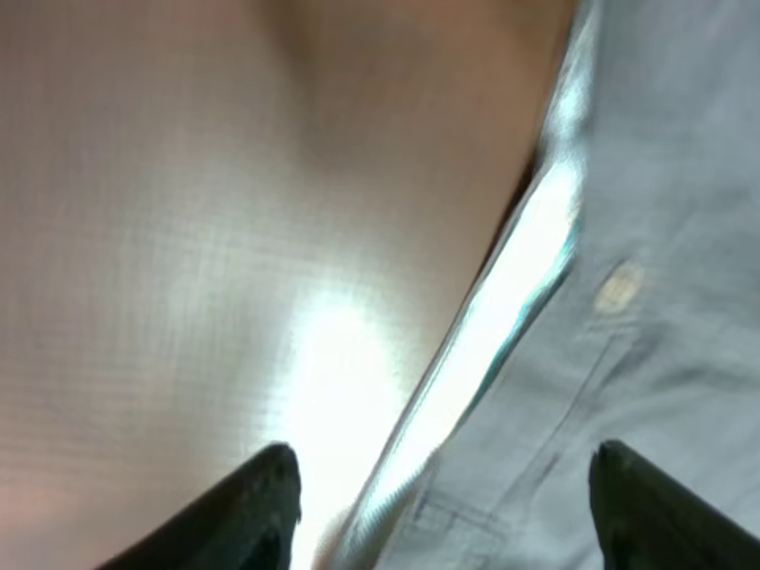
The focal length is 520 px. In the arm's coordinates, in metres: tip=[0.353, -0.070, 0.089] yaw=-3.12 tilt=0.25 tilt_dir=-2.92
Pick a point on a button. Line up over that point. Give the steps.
Button: pixel (618, 285)
Spot straight below the gripper: (376, 274)
Gap right in the image ~ 0.096 m
Gap up in the image ~ -0.012 m
Image right, in the arm's axes = (cos(yaw), sin(yaw)) = (cos(-3.12), sin(-3.12)) = (-1.000, -0.022)
Image up, in the arm's axes = (-sin(yaw), cos(yaw)) = (0.022, -1.000)
Move = gap right * image right + gap up * image up = 0.096 * (-1.000, -0.022) + (-0.012) * (0.022, -1.000) = (-0.096, 0.010) m
New position = tip + move = (0.353, -0.070) + (-0.096, 0.010) = (0.257, -0.060) m
Length of the move = sqrt((-0.096)**2 + 0.010**2) = 0.097 m
Already lined up (within 0.02 m)? 0.097 >= 0.02, so no
